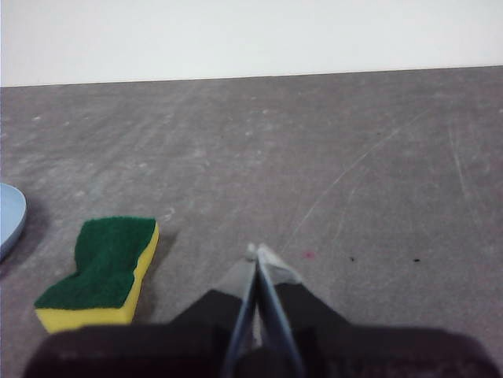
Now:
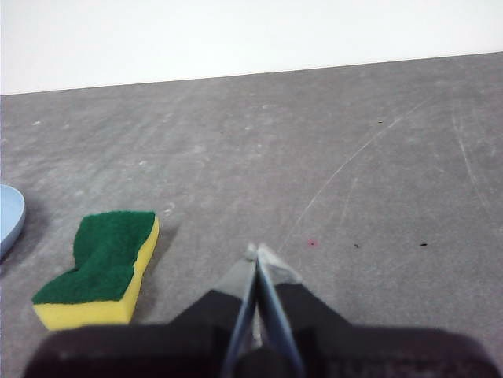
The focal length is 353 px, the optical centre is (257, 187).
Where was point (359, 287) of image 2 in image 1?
[353, 300]
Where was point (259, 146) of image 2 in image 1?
[259, 152]
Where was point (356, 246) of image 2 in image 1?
[351, 259]
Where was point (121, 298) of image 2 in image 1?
[122, 306]
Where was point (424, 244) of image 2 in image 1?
[417, 260]
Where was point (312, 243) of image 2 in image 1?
[308, 255]
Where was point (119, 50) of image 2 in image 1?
[121, 48]
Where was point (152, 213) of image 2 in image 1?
[153, 220]
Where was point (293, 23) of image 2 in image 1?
[296, 28]
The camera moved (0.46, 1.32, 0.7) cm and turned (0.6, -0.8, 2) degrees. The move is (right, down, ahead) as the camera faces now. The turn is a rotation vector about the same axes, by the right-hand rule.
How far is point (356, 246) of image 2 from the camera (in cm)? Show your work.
Match in image 1: (351, 259)
Lens distortion: small
With the camera's turn undone = (351, 259) rotated by (-0.6, 0.8, -2) degrees = (359, 260)
Parallax in y = 260 - 246 = 14 px
Pixels from centre = 260 - 187 = 73 px
Depth = (focal length × move down - pixels from centre × move ahead) / parallax = (353 × 1.32 - 73 × 0.7) / 14 = (465.96 - 51.1) / 14 = 414.86 / 14 = 29.6 cm
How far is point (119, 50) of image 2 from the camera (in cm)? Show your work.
Match in image 1: (121, 48)
Lens distortion: small
With the camera's turn undone = (121, 48) rotated by (-0.6, 0.8, -2) degrees = (123, 58)
Parallax in y = 58 - 50 = 8 px, too small to triangulate
Depth by eye ≈ 77.5 cm
